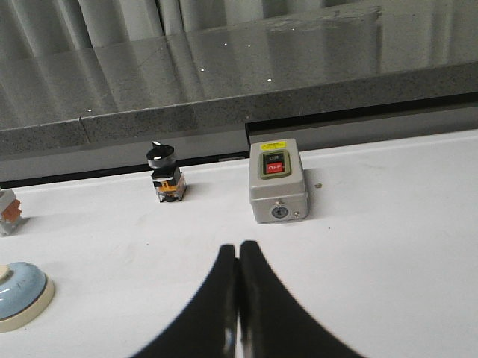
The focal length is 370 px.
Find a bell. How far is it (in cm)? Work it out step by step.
Pixel: (22, 294)
Edges: (27, 262), (27, 324)
Apparent size = 324 - 262 = 62 px
Actual size ~ 5.5 cm
Distance = focal length * actual size / apparent size = 370 * 5.5 / 62 = 32.8 cm
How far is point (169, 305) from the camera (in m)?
0.325
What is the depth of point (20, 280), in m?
0.336
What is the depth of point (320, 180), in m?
0.446
